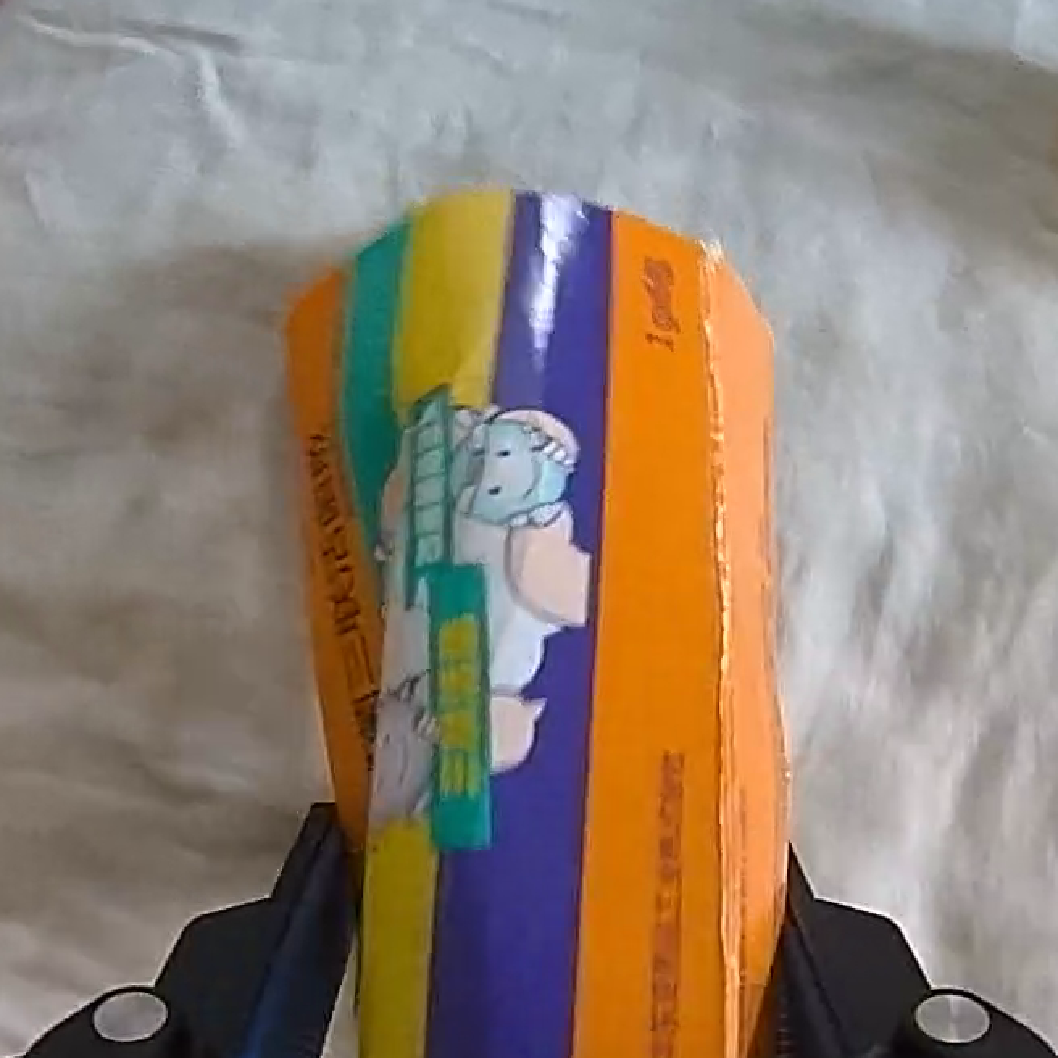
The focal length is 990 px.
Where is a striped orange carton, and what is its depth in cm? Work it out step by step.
Pixel: (528, 387)
Opposite edges: (321, 704), (774, 688)
Span in the image = sqrt((774 - 321)^2 + (704 - 688)^2) = 453 px
Actual span: about 4.9 cm
Distance = focal length * actual span / span in the image = 990 * 4.9 / 453 = 10.7 cm
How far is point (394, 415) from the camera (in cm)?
10.2
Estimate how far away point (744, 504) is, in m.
0.101
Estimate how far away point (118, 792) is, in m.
0.123
